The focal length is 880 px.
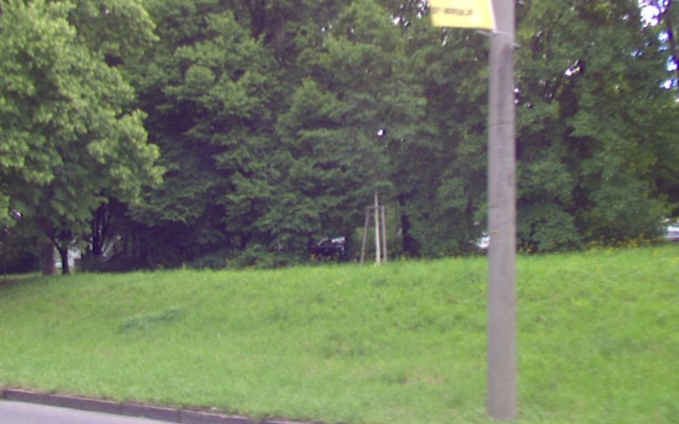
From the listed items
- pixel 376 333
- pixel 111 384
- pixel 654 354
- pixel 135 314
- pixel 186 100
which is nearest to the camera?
pixel 654 354

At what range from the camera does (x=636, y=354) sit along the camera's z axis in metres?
10.8

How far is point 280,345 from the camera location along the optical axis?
545 inches

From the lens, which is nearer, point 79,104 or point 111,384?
point 111,384

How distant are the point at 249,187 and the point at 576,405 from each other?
26122 millimetres

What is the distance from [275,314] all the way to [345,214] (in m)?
20.5

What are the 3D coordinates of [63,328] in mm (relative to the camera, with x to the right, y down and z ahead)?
(-5954, 2440, 18354)

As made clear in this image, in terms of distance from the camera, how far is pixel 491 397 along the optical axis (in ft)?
32.5

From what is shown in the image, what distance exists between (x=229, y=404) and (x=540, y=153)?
27.0 metres

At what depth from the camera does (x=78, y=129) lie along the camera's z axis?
22.7 meters

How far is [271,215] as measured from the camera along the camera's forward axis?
118ft

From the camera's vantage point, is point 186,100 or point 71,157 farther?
point 186,100

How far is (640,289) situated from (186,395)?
6594 millimetres

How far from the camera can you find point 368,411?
947cm

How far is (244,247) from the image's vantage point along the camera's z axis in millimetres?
40755

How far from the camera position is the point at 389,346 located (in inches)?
515

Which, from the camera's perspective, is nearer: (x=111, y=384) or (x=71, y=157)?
(x=111, y=384)

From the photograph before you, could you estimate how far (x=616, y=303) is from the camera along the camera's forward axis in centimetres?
1246

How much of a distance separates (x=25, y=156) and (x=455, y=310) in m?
12.8

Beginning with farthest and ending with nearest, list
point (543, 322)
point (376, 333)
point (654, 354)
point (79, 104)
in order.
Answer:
point (79, 104) > point (376, 333) > point (543, 322) > point (654, 354)

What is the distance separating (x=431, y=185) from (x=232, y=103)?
27.0ft

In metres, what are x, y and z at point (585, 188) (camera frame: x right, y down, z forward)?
(8.69, -0.77, 32.39)

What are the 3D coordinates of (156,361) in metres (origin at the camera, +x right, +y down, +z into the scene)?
(-3.03, 2.38, 14.13)
